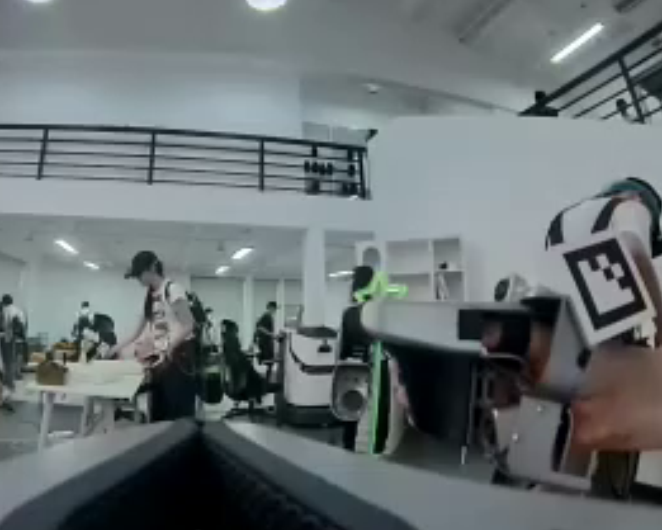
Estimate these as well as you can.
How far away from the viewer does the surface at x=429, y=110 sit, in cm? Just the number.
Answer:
705.4
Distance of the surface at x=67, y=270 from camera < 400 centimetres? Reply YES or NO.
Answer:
NO
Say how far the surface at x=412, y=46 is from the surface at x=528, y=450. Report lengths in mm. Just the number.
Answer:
7140
